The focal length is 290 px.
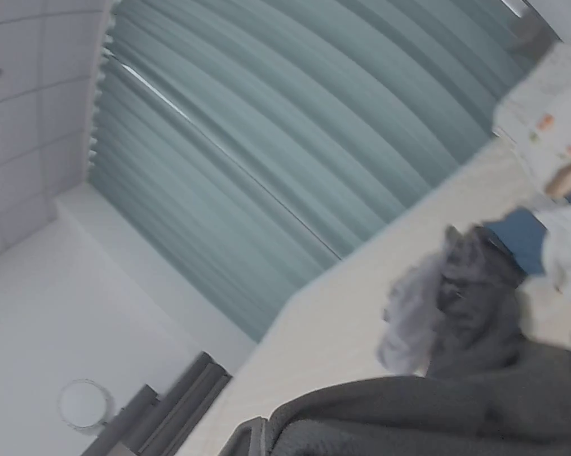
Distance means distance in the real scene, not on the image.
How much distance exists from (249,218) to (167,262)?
1.39 meters

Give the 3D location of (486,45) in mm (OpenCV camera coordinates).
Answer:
(939, -876, 1115)

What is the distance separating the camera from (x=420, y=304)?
516 millimetres

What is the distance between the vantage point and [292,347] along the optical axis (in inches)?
44.38

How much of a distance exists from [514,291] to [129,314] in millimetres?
3313

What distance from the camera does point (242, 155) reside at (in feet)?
6.55

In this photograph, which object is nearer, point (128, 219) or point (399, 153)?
point (399, 153)

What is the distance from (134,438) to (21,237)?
253.9 centimetres

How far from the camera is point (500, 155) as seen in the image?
2.828 feet

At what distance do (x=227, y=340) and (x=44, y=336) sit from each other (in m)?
1.95

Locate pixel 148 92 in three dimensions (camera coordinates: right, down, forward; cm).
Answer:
(-104.3, -108.9, 206.1)

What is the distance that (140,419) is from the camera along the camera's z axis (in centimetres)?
205.4

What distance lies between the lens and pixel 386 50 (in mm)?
1332

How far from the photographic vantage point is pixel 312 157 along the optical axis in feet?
5.87

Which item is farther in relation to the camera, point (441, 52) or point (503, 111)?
point (441, 52)

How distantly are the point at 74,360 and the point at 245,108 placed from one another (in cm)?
280.0

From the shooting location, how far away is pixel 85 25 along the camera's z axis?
1716 mm

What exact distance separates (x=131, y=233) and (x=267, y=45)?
244.4 cm

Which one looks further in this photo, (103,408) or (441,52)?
(103,408)

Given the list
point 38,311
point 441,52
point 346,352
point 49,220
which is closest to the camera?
point 346,352

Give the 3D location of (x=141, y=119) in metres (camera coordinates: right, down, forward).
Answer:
(-1.177, -0.939, 2.228)

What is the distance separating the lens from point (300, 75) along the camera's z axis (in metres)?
1.57

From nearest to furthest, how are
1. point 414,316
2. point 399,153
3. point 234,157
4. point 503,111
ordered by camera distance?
point 414,316 → point 503,111 → point 399,153 → point 234,157
